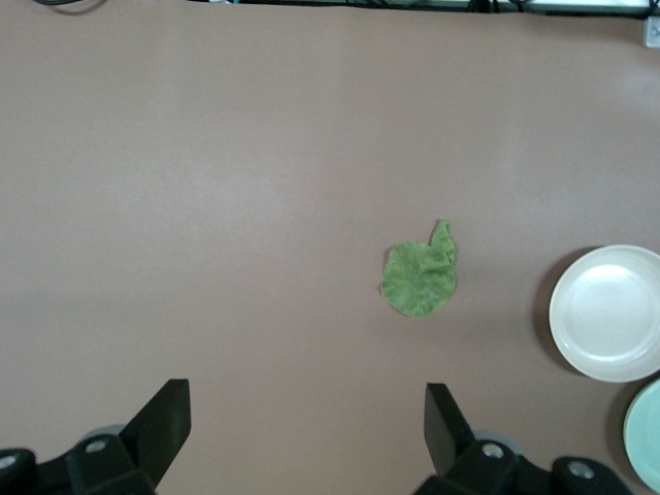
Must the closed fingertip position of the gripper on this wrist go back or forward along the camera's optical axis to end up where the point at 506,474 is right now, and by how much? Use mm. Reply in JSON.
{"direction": "back", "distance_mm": 68}

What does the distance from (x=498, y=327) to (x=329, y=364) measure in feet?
0.860

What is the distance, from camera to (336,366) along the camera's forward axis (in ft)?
2.004

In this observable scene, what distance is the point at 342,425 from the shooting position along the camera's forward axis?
61.5 centimetres

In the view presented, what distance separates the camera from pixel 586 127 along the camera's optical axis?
0.584 metres

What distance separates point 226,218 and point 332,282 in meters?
0.187

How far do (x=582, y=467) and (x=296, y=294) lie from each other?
20.63 inches

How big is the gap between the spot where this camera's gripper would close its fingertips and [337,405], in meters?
0.482

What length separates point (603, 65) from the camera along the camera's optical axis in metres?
0.579

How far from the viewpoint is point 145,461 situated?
0.117 m

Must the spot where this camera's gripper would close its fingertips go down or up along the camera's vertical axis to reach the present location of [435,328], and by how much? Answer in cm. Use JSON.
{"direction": "down", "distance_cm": 5.3}

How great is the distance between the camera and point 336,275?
60.4 cm

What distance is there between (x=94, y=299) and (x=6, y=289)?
14.0cm

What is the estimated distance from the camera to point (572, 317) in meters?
0.588

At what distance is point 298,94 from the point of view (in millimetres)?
593

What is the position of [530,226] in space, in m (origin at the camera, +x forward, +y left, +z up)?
(0.593, -0.294, 0.038)

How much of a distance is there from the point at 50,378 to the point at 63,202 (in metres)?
0.278

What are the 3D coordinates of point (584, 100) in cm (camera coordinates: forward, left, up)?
(58.2, -36.9, 22.3)

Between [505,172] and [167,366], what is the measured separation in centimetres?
59.3

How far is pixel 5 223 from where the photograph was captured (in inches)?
24.12

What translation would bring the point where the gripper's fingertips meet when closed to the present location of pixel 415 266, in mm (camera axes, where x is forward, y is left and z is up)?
(429, -132, 41)

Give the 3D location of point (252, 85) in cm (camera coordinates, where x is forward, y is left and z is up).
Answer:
(59.4, 12.1, 24.9)
